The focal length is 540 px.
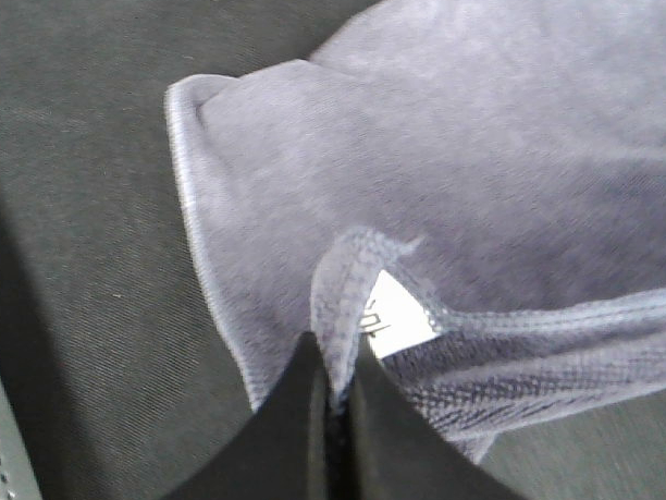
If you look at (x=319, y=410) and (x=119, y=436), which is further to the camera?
(x=119, y=436)

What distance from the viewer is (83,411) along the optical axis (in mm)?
336

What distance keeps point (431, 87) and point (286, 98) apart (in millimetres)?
90

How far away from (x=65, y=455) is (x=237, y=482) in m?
0.324

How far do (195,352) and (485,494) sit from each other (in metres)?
0.294

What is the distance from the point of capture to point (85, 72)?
345 millimetres

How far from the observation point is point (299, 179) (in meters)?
0.316

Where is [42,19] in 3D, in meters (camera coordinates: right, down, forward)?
(-0.189, -0.150, 0.346)

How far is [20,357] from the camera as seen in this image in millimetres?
337

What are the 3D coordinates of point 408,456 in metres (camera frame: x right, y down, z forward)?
(0.010, 0.027, 0.072)

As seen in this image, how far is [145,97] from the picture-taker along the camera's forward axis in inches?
13.54

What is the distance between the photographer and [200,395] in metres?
0.336

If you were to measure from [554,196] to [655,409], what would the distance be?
14.8 centimetres

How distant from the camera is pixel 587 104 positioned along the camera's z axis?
31.4 centimetres

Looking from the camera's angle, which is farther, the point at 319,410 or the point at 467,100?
the point at 467,100

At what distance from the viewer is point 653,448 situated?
0.332 m

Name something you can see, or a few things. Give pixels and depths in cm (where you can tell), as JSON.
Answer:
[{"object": "towel", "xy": [472, 179], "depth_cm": 30.6}, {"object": "white label", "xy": [396, 324]}]

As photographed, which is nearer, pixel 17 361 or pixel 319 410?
pixel 319 410
